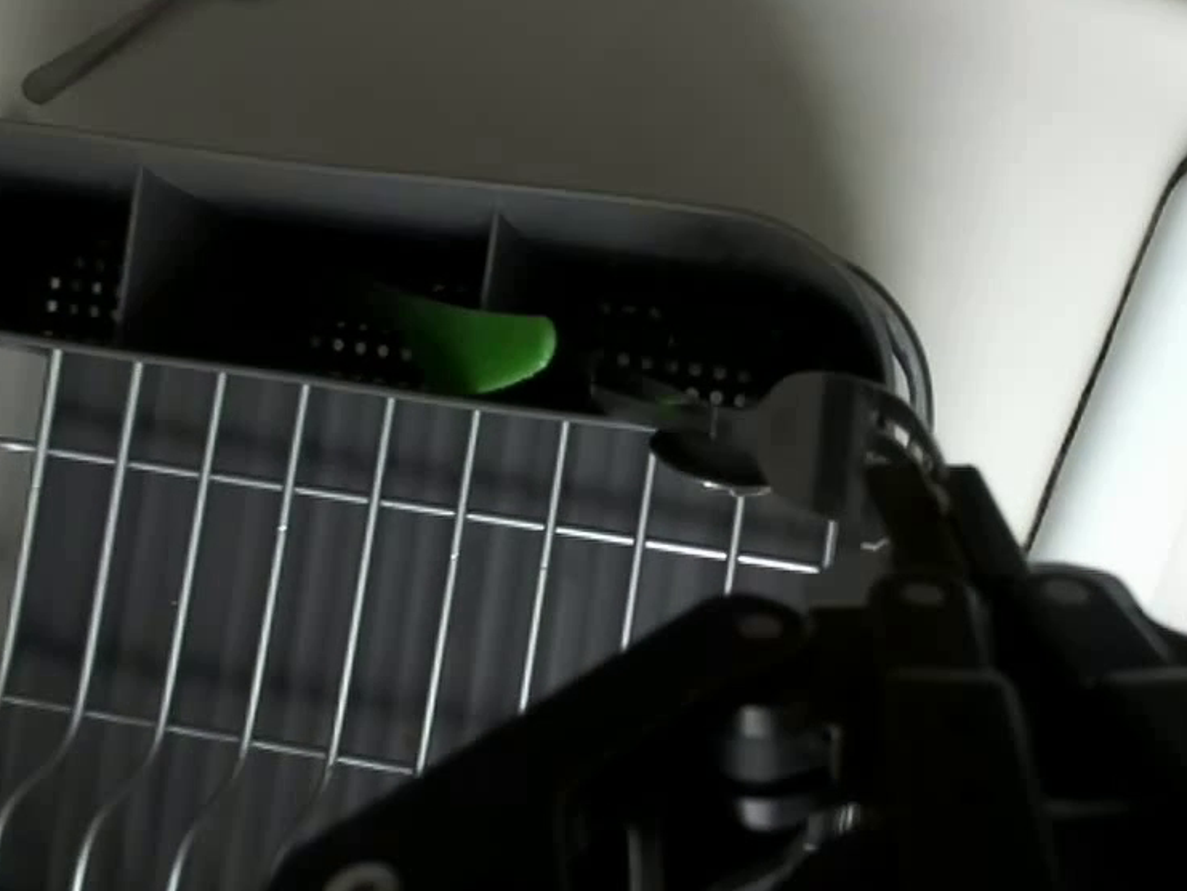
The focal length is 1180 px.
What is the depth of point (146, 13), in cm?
46.9
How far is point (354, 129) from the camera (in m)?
0.46
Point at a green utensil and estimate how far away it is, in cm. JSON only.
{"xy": [490, 346], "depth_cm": 27.9}
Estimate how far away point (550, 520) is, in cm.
38.9
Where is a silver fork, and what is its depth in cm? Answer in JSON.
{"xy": [824, 430], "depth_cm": 20.8}
